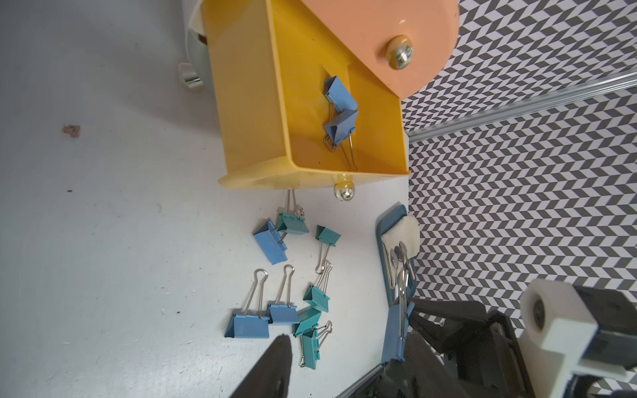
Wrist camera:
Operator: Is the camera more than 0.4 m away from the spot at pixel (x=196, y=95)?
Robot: Nope.
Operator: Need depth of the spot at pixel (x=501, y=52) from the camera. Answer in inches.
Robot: Approximately 21.9 in.
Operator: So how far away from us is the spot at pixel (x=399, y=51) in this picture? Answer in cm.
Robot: Approximately 18.7 cm.
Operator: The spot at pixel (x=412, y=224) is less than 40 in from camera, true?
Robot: Yep.
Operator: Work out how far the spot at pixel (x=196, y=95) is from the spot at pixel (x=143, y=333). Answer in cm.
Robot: Approximately 23.6 cm.
